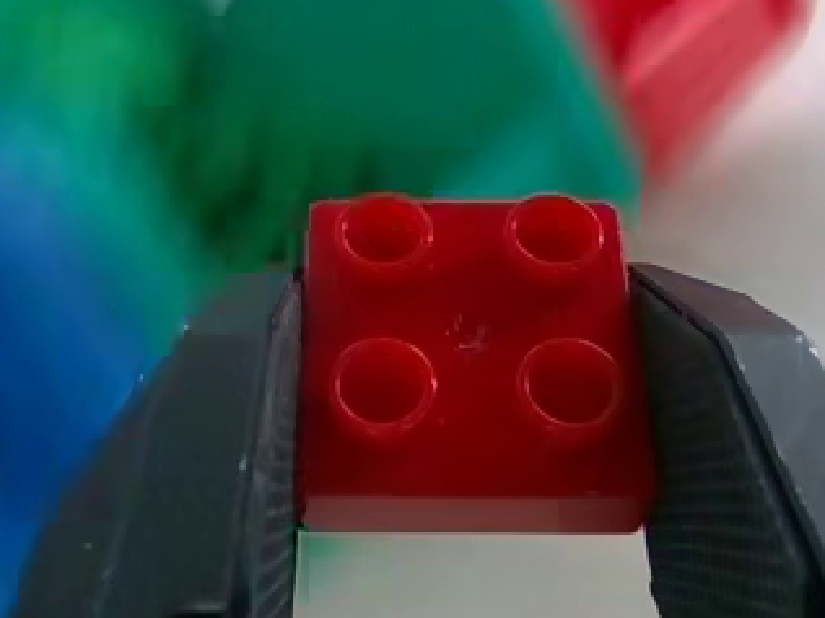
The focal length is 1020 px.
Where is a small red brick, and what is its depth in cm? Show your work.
Position in the image: (470, 359)
Opposite edges: (474, 201), (474, 531)
Size in pixels = 531 - 201 = 330 px
Actual size ≈ 3.3 cm
Distance from the camera = focal length · actual size / size in pixels = 1020 · 3.3 / 330 = 10.2 cm
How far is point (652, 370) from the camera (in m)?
0.09
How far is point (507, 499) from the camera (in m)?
0.09
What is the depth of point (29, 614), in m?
0.06
